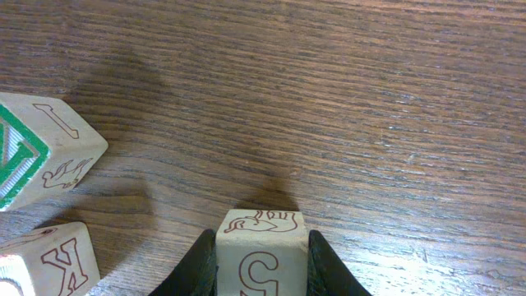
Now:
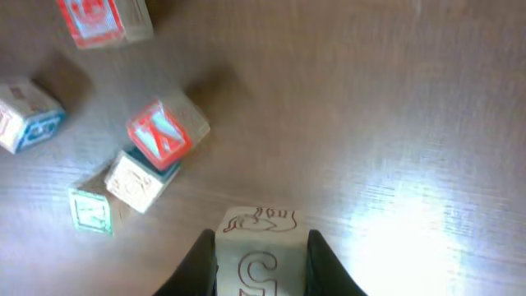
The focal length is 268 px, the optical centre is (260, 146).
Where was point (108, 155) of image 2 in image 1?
out of view
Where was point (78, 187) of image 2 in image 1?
out of view
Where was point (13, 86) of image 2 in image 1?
out of view
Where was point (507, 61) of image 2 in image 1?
out of view
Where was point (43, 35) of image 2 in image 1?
out of view
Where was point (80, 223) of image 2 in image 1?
out of view
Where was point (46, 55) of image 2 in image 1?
out of view
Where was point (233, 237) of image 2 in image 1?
moved
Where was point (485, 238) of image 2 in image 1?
out of view
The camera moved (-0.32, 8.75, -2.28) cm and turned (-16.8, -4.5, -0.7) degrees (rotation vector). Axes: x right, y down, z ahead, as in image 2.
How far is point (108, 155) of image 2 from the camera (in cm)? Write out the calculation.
In image 1: out of view, so can't triangulate
Depth ≈ 20.0 cm
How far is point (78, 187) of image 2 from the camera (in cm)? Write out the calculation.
In image 1: out of view, so can't triangulate
Depth ≈ 18.0 cm
